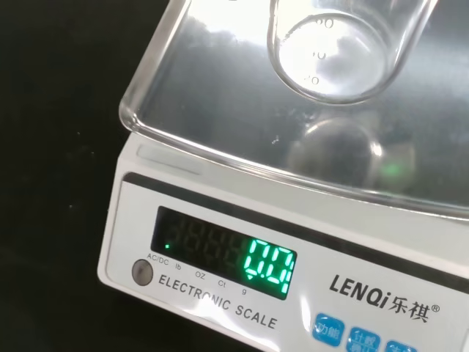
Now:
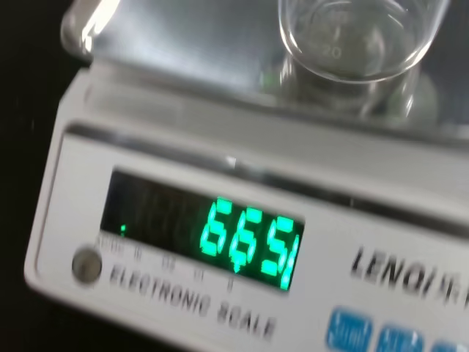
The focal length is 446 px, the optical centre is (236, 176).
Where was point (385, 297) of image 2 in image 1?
[354, 308]
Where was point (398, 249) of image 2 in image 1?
[363, 279]
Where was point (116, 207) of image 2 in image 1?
[161, 232]
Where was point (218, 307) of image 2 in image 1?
[236, 307]
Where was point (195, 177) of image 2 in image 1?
[218, 214]
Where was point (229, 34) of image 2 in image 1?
[244, 104]
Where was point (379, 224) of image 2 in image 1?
[351, 258]
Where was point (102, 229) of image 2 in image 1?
[152, 247]
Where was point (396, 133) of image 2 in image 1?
[364, 194]
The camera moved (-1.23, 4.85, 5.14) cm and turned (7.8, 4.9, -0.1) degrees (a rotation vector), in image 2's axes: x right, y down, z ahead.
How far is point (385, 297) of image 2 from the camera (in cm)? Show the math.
In image 1: (354, 308)
Lens distortion: small
Corrected for the turn = (354, 308) rotated by (-7.8, -4.9, 0.1) degrees = (319, 374)
Parallax in y = 374 - 297 = 77 px
Pixels from centre = 374 - 176 = 198 px
Depth = (focal length * move down - pixels from centre * move ahead) / parallax = (446 * 4.85 - 198 * 5.14) / 77 = (2163.1 - 1017.72) / 77 = 1145.38 / 77 = 14.9 cm
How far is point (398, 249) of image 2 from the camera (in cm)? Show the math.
In image 1: (363, 279)
Lens distortion: small
Corrected for the turn = (363, 279) rotated by (-7.8, -4.9, 0.1) degrees = (327, 343)
Parallax in y = 343 - 249 = 94 px
Pixels from centre = 343 - 176 = 167 px
Depth = (focal length * move down - pixels from centre * move ahead) / parallax = (446 * 4.85 - 167 * 5.14) / 94 = (2163.1 - 858.38) / 94 = 1304.72 / 94 = 13.9 cm
